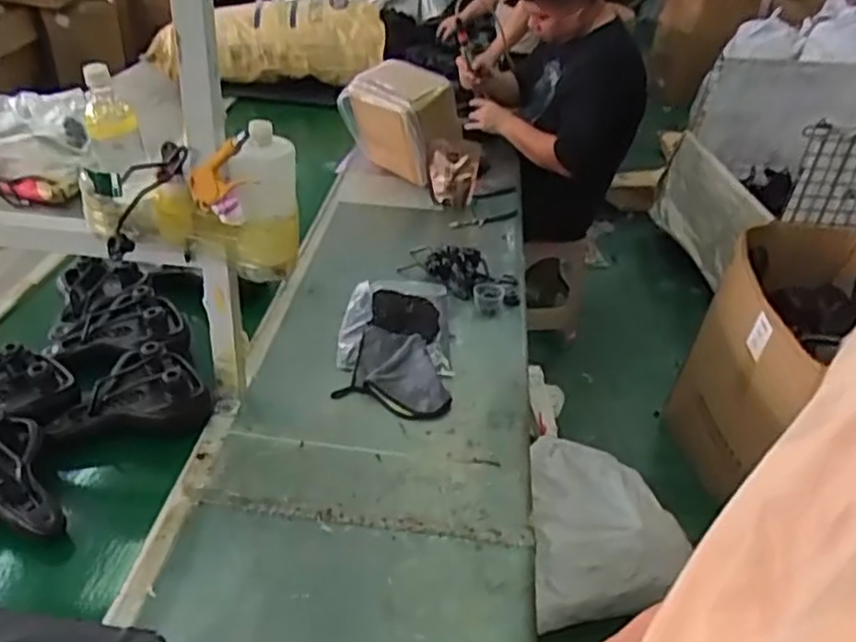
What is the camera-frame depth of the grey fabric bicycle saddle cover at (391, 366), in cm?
127.0
